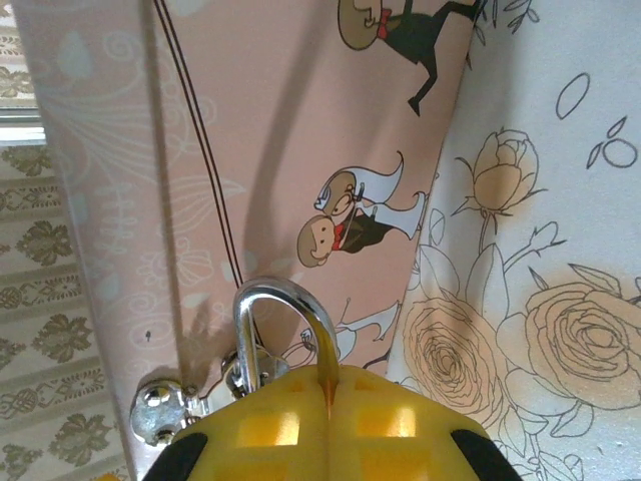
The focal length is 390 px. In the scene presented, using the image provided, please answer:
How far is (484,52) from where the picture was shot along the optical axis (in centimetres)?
8.6

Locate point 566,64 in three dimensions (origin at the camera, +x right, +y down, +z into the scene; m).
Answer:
(0.046, -0.033, 0.073)

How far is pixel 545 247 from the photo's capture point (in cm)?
8.2

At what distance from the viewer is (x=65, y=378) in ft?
1.74

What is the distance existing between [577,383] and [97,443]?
62.2 cm

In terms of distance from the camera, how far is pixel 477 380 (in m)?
0.10

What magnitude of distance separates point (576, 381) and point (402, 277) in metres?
0.05

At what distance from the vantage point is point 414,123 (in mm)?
93

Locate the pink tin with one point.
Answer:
(251, 150)

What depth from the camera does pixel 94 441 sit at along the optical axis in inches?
20.66

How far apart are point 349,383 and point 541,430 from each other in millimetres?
49

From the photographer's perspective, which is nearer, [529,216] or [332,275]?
[529,216]

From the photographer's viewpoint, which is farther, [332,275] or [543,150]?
[332,275]

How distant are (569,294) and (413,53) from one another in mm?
60

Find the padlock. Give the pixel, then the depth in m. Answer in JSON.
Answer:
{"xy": [282, 289], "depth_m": 0.082}

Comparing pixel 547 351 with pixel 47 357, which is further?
pixel 47 357

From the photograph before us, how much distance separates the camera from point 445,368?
0.376ft

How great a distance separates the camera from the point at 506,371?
96mm

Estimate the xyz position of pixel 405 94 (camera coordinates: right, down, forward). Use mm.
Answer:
(19, -33, 88)
